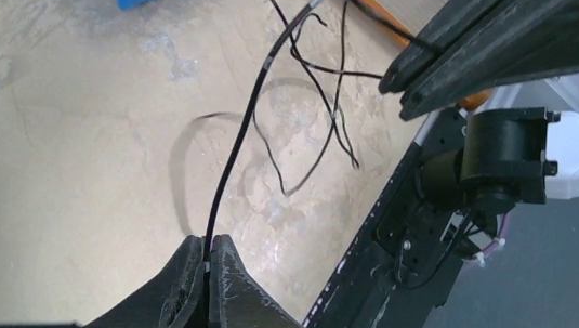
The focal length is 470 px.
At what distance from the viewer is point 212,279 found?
10.3cm

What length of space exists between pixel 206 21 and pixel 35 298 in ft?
1.012

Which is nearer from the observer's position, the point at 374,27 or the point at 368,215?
the point at 368,215

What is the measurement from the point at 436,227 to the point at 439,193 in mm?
51

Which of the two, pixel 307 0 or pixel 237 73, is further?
pixel 307 0

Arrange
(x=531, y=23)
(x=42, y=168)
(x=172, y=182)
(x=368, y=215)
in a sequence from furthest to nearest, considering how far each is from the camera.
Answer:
(x=368, y=215), (x=172, y=182), (x=42, y=168), (x=531, y=23)

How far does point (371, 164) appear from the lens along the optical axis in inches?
20.81

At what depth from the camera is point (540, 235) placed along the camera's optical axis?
0.604 meters

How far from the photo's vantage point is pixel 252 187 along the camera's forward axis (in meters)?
0.458

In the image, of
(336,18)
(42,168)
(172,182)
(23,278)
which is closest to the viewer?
(23,278)

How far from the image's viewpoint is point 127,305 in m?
0.086

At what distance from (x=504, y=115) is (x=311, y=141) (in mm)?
181

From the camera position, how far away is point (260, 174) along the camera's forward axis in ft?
1.524

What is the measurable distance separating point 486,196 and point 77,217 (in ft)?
1.175

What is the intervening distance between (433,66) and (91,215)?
34.5 centimetres

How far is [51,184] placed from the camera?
1.231 ft

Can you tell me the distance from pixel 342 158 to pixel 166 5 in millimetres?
243

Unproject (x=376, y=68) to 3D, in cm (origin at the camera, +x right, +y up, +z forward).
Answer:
(10.0, 11.2, 56.2)

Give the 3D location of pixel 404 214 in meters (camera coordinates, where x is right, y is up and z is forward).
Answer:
(0.122, -0.055, 0.519)

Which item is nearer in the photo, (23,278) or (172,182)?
(23,278)

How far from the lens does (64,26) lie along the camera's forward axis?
409 millimetres

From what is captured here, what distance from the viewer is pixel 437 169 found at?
502 mm

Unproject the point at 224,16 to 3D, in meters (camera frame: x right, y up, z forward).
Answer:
(-0.069, 0.155, 0.487)
